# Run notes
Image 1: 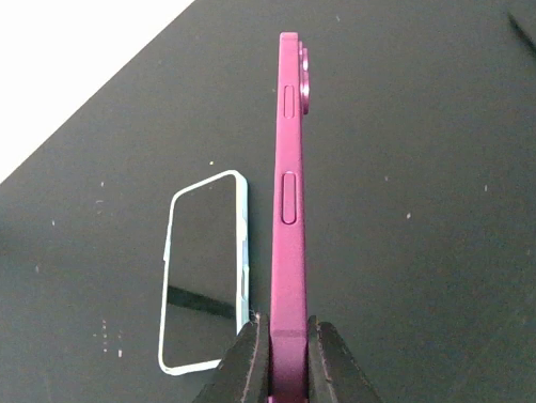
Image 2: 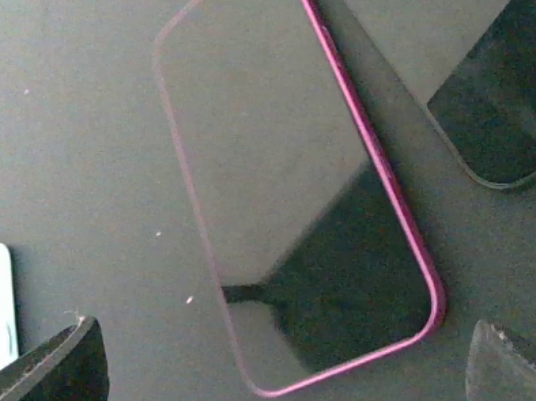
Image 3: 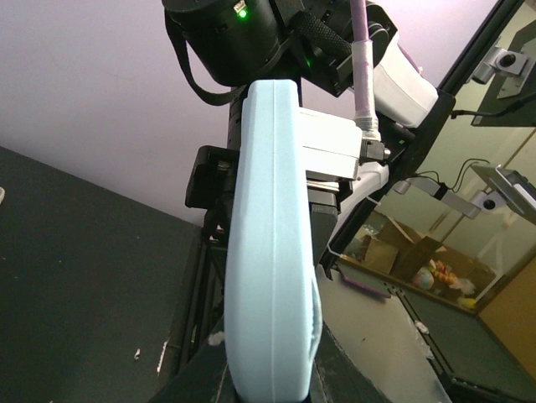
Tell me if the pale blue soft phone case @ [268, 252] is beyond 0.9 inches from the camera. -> yes
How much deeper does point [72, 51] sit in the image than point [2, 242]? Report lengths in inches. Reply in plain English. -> The difference in camera distance, point [72, 51] minus point [2, 242], is 6.7 inches.
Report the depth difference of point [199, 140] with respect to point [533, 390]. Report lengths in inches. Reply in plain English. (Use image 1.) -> Point [199, 140] sits deeper in the scene than point [533, 390], by 8.9 inches.
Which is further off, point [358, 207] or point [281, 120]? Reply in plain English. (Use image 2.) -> Between point [358, 207] and point [281, 120], the one lying at greater depth is point [281, 120].
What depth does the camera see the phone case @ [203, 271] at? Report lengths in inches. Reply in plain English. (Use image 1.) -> The distance from the camera to the phone case @ [203, 271] is 12.7 inches.
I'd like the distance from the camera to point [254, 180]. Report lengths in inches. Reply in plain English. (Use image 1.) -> The estimated depth of point [254, 180] from the camera is 13.6 inches.
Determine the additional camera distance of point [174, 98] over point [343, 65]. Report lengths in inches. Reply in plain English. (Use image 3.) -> Along the optical axis, point [174, 98] is offset behind point [343, 65] by 16.5 inches.
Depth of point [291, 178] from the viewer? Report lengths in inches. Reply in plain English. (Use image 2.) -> Point [291, 178] is at a depth of 6.9 inches.
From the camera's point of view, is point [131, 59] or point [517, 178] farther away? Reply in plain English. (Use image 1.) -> Of point [517, 178] and point [131, 59], the one sitting further away is point [131, 59].
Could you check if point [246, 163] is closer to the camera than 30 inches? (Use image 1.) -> yes
